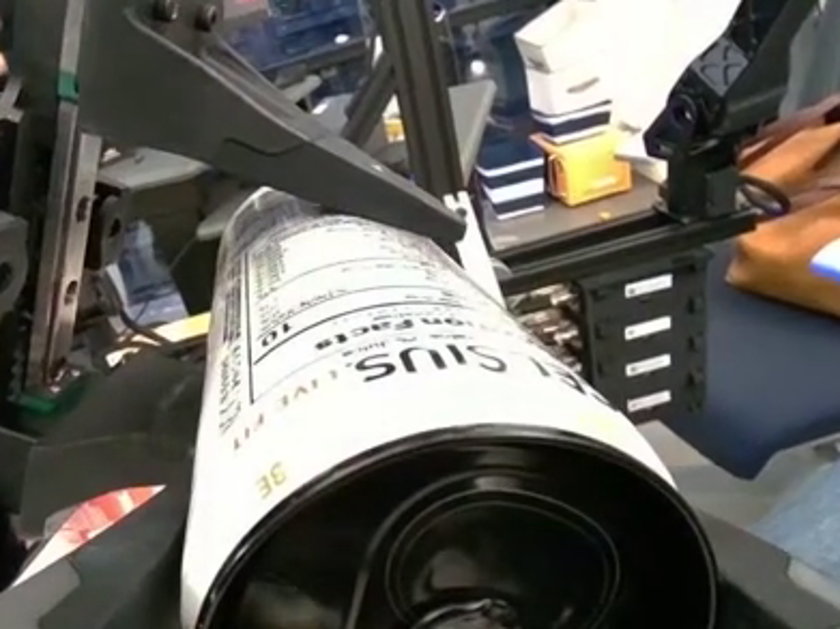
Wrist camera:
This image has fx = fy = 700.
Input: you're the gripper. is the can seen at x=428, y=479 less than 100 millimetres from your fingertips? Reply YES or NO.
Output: YES
